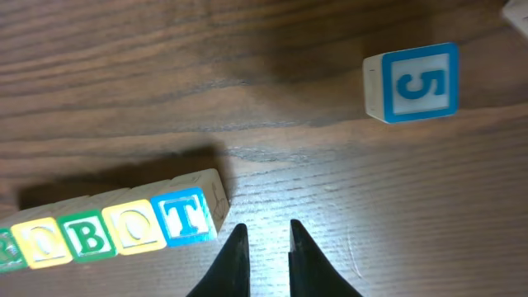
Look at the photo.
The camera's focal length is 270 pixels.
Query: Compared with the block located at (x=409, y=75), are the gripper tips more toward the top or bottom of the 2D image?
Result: bottom
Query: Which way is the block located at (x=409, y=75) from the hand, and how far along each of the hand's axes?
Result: 6.2 centimeters to the right / 5.2 centimeters up / 4.2 centimeters forward
